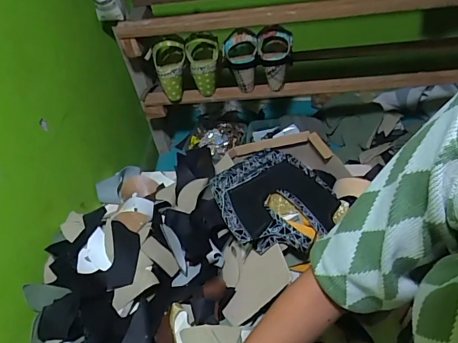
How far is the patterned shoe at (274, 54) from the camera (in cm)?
91.1
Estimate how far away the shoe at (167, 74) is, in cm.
94.2
